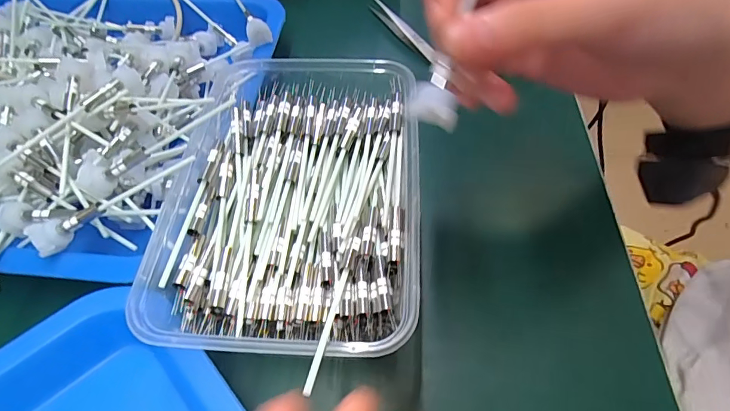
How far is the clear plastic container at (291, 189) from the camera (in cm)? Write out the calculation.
Edge pixels: (283, 58), (283, 355)
True size ≈ 15.4 cm
Size in the image = 355 − 58 = 297 px
Focal length ≈ 430 px
Depth = focal length × true size / size in the image = 430 × 15.4 / 297 = 22.3 cm
